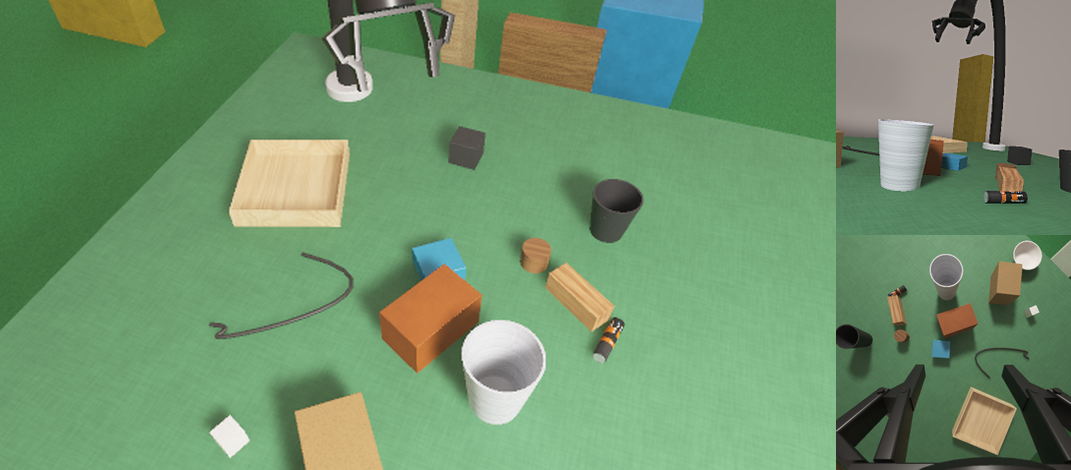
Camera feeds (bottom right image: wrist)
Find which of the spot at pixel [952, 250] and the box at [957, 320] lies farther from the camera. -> spot at pixel [952, 250]
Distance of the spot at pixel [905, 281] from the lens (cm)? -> 41.1
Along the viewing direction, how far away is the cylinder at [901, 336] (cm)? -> 37.7
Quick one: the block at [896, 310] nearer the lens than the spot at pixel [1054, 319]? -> Yep.
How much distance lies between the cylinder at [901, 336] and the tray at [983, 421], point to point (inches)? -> 16.3
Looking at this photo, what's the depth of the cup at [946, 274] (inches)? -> 14.9
